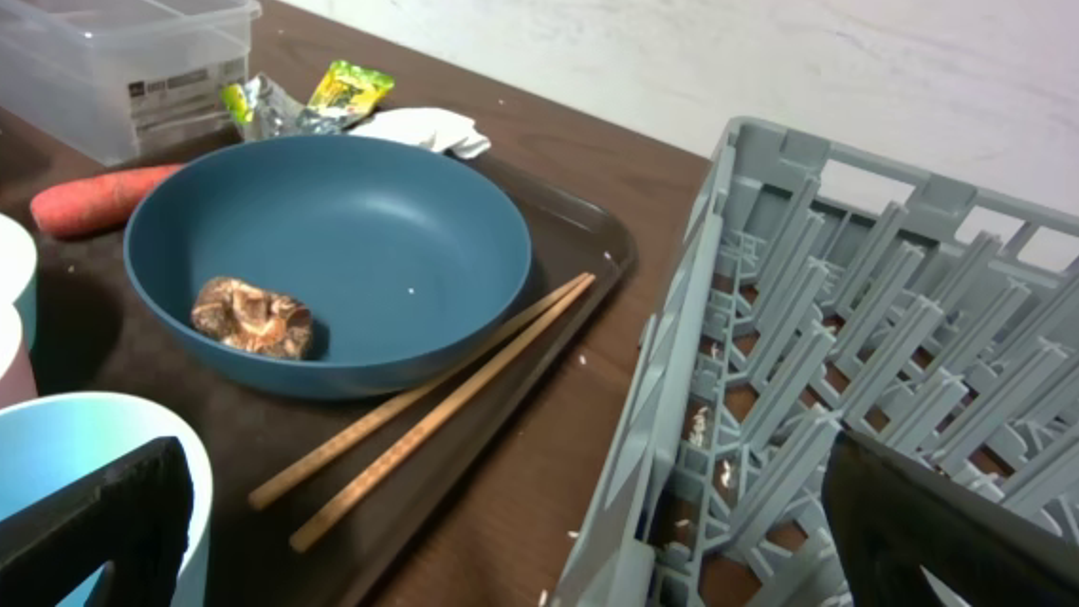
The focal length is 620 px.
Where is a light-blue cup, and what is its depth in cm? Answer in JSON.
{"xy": [21, 452], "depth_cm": 16.9}
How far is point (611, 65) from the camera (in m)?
0.601
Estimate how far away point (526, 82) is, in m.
0.651
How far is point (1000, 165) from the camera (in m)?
0.495
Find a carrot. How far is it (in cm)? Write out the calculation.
Position in the image: (82, 207)
Opposite edges: (103, 174), (114, 224)
Size in pixels = √((114 - 103)² + (224 - 174)²) = 51 px
Real size ≈ 2.9 cm
Distance from the camera = focal length · real size / size in pixels = 620 · 2.9 / 51 = 35.3 cm
